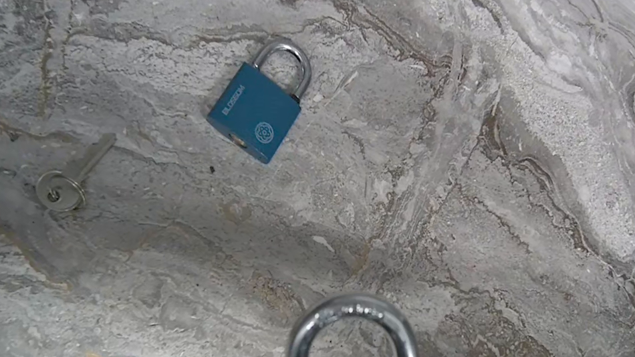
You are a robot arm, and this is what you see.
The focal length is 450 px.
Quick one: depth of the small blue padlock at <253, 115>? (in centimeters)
I'd estimate 23.1 centimeters.

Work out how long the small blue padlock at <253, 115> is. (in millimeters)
Maybe 64 millimeters.

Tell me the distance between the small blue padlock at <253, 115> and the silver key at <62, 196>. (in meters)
Just about 0.096 meters.

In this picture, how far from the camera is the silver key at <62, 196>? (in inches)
Roughly 8.2 inches.

